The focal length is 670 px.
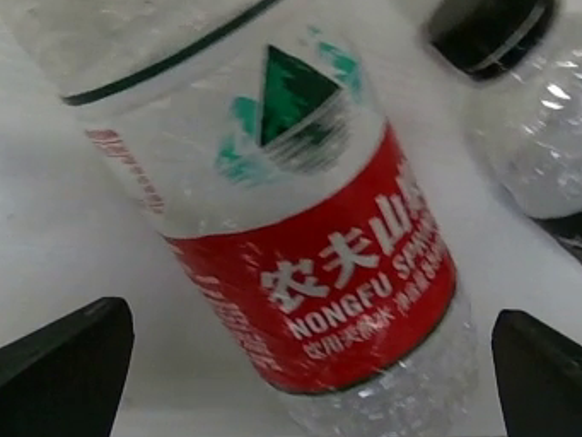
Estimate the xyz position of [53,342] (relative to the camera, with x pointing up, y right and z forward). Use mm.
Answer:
(-22, -41, 118)

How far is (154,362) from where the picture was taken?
0.214m

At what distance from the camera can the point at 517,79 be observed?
0.178 m

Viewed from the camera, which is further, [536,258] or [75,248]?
[536,258]

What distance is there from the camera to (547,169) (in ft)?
0.599

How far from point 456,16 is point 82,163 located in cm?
10.8

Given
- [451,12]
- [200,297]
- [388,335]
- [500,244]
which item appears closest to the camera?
[388,335]

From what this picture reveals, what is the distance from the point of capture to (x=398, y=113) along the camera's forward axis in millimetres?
206

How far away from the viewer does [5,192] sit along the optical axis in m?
0.184

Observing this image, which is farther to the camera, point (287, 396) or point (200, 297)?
point (200, 297)

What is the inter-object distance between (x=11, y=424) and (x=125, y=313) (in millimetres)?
55

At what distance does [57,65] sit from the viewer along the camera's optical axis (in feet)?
0.444

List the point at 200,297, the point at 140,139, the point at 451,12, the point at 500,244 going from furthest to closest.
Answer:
the point at 500,244
the point at 200,297
the point at 451,12
the point at 140,139

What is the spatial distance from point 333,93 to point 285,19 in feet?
0.058

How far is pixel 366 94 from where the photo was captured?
5.78 inches

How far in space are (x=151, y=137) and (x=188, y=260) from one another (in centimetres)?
3.2

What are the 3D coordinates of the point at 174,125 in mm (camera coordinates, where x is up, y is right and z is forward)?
(18, -22, 132)

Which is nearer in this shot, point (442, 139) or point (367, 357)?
point (367, 357)

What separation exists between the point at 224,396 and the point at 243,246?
0.327 feet

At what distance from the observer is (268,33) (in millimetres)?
128

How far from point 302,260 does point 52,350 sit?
5.4 cm

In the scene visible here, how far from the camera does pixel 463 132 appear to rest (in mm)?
214

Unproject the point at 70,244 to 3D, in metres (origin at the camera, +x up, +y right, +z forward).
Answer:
(-0.008, -0.062, 0.194)
